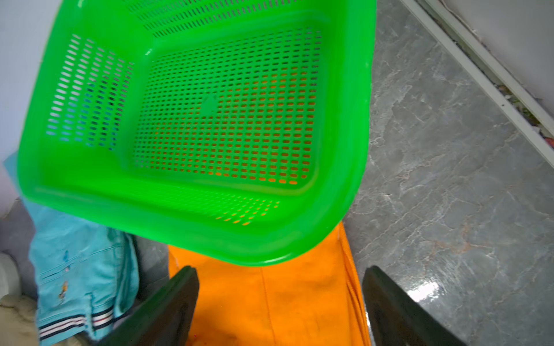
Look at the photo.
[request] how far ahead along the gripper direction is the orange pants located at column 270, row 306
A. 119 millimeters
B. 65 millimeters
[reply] B. 65 millimeters
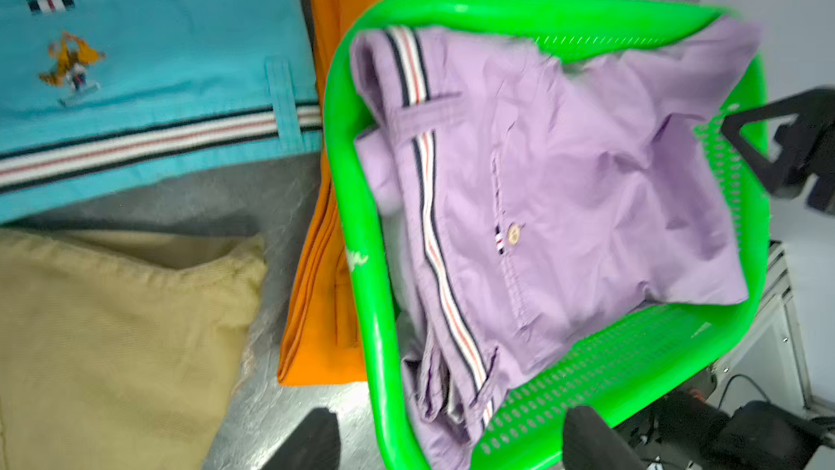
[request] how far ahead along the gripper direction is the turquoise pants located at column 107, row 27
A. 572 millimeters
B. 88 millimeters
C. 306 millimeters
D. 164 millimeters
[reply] D. 164 millimeters
